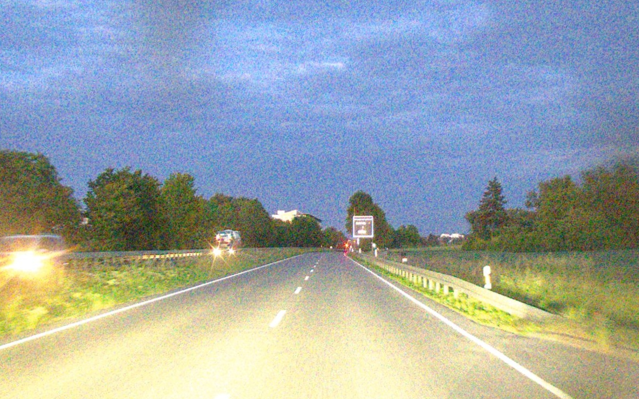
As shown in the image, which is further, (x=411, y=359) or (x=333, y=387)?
(x=411, y=359)

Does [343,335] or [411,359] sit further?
[343,335]

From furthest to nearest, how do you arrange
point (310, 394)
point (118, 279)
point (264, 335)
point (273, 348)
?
point (118, 279)
point (264, 335)
point (273, 348)
point (310, 394)

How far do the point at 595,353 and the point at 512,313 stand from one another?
6.65 meters

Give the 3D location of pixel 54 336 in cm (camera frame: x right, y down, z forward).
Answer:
(-422, 208, 1411)

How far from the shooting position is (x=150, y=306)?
2112cm

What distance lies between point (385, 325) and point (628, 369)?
21.8ft

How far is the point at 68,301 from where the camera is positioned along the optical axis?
741 inches

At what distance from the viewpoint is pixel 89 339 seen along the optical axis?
13.9 m

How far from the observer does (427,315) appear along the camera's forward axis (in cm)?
1934

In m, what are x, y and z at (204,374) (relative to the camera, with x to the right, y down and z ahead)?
(-1.36, 1.97, 10.37)

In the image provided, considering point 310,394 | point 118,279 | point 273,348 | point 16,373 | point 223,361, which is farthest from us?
point 118,279

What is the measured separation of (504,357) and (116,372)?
5.25 m

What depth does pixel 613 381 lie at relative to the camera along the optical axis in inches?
391

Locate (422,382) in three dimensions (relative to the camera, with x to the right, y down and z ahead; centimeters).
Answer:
(116, 196, 977)

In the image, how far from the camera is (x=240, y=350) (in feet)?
41.0

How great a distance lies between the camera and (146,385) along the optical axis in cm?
938

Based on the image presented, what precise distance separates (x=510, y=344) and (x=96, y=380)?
6.76 meters

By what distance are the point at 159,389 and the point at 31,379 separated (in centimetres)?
158

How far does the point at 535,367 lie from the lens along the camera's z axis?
11.2 m

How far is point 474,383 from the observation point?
31.9ft

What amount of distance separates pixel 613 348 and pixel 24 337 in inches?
357

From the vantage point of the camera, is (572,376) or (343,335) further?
(343,335)
